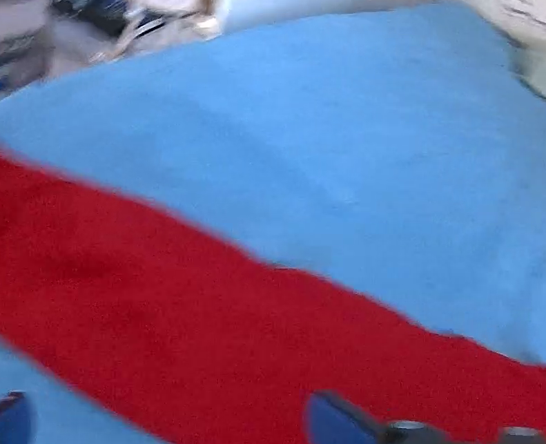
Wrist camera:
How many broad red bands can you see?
There is one broad red band.
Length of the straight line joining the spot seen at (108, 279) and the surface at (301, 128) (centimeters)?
A straight line from the spot seen at (108, 279) to the surface at (301, 128) would be 21.6 centimetres long.
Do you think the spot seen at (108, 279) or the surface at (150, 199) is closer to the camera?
Of the two, the spot seen at (108, 279) and the surface at (150, 199), the one nearest the camera is the spot seen at (108, 279).
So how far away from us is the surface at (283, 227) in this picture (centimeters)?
From the viewpoint of this photo, the surface at (283, 227) is 29.4 centimetres away.
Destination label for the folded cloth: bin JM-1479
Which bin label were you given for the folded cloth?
The folded cloth goes to bin JM-1479.
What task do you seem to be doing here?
Probably handling or folding cloth.
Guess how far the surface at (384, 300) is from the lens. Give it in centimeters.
The depth of the surface at (384, 300) is 28.4 centimetres.
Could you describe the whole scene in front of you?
A soft-looking blue surface fills most of the view, with a wide red band of what looks like fabric running diagonally across it. Dark and blue parts, likely of the gripper, show along the bottom edge. Some blurry clutter is visible at the top left and a pale object at the top right.
